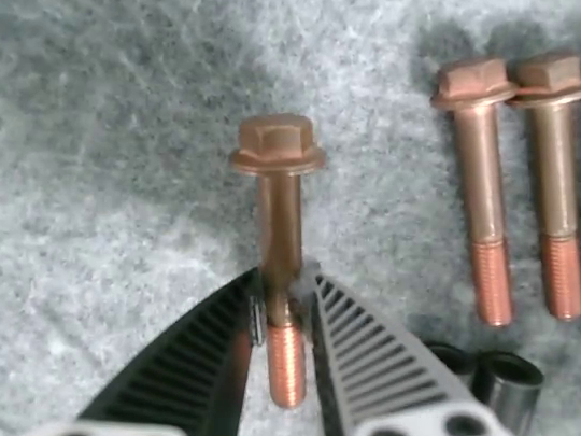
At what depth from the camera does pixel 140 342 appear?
145 mm

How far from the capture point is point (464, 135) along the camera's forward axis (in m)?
0.12

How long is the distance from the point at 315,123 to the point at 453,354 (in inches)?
3.09

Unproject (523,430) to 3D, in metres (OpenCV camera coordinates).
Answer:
(0.067, 0.061, 0.139)

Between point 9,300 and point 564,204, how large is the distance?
15.6 centimetres

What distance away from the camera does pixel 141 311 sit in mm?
142

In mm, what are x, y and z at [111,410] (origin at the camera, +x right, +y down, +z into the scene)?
(-30, 33, 84)

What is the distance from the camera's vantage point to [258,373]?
0.15 metres

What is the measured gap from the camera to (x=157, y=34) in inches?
4.81

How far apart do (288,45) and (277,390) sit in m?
0.09

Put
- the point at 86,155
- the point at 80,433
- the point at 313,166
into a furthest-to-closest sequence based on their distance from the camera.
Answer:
the point at 86,155
the point at 313,166
the point at 80,433

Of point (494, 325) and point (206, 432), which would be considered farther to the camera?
point (494, 325)

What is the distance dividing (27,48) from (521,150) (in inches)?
5.18

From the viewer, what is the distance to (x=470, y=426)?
7.6 centimetres

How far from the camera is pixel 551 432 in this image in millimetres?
156

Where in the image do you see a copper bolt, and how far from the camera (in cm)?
(277, 200), 11.3 cm

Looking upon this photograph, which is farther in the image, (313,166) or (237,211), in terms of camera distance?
(237,211)

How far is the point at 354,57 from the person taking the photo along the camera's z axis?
0.12m
